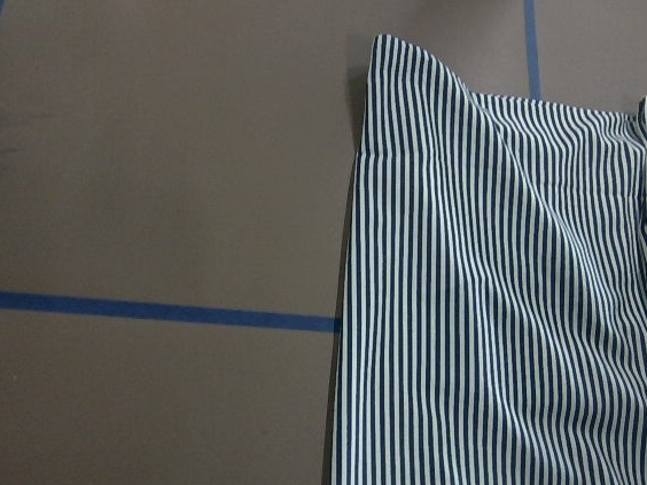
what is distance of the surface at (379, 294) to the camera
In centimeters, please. 35.4 centimeters
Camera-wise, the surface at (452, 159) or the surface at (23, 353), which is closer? the surface at (23, 353)
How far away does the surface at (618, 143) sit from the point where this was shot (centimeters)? 41.3 centimeters
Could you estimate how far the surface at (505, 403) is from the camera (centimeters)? 34.7 centimeters
